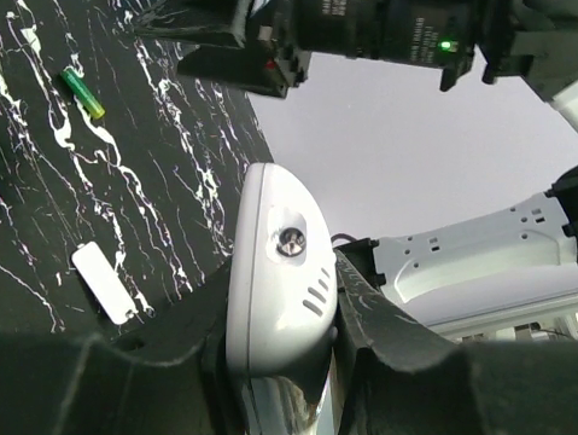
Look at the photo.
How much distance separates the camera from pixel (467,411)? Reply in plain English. 0.036 meters from the camera.
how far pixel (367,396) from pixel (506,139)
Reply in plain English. Roughly 0.780 meters in a straight line.
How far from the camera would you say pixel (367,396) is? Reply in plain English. Looks like 0.063 meters.
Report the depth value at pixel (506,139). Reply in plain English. 0.748 meters or so.
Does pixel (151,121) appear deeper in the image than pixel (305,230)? Yes.
